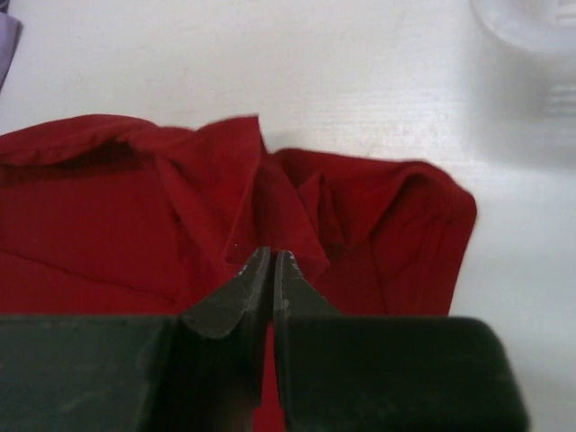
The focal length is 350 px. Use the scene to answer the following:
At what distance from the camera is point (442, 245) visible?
0.815 ft

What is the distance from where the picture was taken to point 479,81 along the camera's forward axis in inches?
9.55

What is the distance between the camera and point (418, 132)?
0.849 feet

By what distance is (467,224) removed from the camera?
242 mm

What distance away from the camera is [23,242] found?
0.44 metres

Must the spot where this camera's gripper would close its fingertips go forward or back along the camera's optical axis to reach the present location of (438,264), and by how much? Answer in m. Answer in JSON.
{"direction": "forward", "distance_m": 0.099}

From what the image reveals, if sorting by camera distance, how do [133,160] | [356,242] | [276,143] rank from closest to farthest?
1. [356,242]
2. [276,143]
3. [133,160]

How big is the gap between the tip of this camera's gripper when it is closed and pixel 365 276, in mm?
139

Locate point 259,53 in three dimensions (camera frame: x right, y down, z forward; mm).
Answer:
(-26, -155, 324)

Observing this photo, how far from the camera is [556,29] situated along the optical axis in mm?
223

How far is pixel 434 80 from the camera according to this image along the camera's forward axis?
25.6cm

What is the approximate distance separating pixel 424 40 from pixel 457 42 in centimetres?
2.4

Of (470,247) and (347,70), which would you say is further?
(347,70)

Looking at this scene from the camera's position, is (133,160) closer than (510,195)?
No

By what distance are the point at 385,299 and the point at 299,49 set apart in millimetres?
222

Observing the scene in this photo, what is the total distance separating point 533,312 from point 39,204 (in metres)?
0.52

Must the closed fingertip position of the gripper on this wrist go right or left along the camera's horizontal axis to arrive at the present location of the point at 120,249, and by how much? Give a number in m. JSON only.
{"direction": "left", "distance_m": 0.176}

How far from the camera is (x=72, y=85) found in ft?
1.47

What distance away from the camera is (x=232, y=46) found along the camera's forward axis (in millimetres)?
338

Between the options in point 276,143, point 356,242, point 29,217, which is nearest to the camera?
point 356,242

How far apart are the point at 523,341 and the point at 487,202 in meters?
0.09

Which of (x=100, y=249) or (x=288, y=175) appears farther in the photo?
(x=100, y=249)

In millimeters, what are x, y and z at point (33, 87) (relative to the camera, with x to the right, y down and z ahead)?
(-357, -187, 488)

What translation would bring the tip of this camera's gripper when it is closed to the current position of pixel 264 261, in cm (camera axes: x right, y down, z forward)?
(-0.3, -0.2, -2.0)

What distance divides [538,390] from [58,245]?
1.584ft

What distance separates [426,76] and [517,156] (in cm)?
8.6

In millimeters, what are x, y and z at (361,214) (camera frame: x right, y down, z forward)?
(56, -5, 272)
